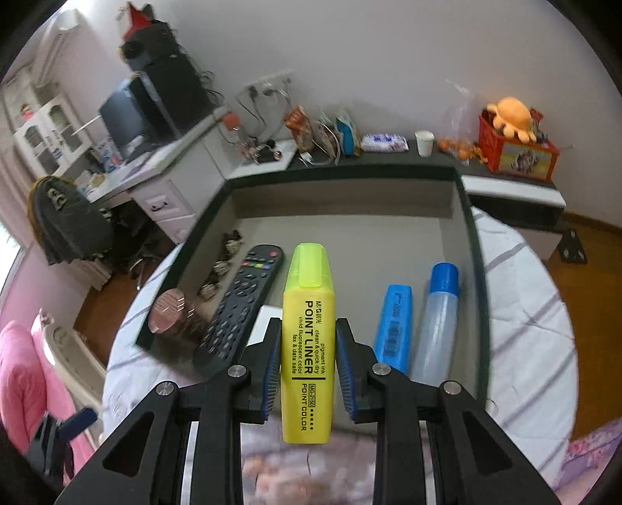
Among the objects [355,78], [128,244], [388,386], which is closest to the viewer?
[388,386]

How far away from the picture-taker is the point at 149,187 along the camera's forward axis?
0.753 metres

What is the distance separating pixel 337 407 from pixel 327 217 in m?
0.198

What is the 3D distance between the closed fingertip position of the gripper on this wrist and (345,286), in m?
0.093

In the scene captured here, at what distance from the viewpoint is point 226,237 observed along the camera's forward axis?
28.9cm

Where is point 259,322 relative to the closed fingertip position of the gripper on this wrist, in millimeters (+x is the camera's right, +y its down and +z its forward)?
(-40, 10, 61)

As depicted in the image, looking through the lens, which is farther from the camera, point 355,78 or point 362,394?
point 355,78

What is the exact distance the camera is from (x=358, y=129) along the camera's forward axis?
919mm

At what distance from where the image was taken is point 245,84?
0.839m

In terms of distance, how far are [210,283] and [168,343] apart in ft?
0.275

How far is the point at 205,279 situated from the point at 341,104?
931 millimetres

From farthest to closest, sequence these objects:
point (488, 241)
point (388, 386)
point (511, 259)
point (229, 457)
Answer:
point (488, 241) → point (511, 259) → point (388, 386) → point (229, 457)

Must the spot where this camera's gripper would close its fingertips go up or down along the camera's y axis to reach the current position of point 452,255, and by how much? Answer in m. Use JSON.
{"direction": "up", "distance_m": 0.047}

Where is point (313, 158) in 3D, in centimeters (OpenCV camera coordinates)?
(2.9, -45.8, 95.2)

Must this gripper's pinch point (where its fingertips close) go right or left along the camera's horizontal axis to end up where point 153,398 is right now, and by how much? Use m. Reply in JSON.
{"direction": "left", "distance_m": 0.049}

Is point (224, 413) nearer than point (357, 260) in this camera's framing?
Yes

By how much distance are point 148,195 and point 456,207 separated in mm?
1021

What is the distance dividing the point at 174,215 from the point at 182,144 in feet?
0.968

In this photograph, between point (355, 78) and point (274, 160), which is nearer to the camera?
point (355, 78)

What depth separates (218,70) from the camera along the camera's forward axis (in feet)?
2.567

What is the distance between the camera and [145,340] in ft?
0.609

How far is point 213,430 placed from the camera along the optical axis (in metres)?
0.048

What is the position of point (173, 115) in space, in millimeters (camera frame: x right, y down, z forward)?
(-531, -600, 702)

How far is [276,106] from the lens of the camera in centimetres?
89.7

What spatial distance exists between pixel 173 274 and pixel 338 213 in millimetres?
193

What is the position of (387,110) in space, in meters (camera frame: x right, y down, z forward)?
(0.330, -0.642, 0.801)

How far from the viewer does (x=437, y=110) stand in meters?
0.715
